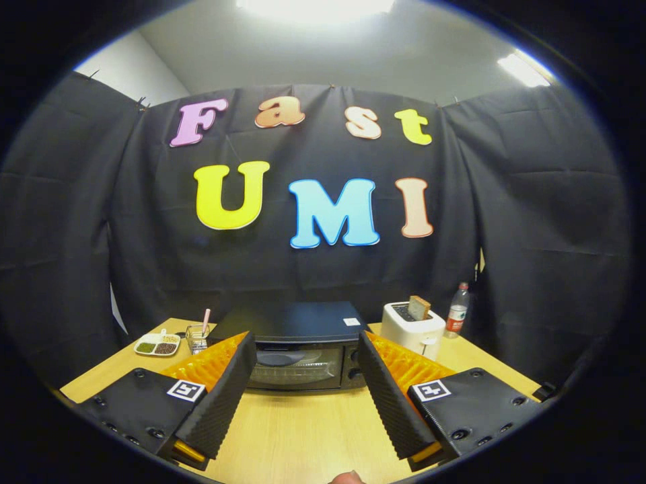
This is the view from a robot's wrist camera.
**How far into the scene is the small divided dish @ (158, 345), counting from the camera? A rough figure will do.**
Estimated at 0.47 m.

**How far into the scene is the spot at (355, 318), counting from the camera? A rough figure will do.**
Estimated at 0.45 m.

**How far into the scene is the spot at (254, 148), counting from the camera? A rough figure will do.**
Estimated at 0.87 m.

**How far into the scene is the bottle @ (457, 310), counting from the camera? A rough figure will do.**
Estimated at 0.58 m.

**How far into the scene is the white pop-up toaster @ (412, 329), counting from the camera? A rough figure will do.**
Estimated at 0.45 m.

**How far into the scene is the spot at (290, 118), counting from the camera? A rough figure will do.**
Estimated at 0.91 m.

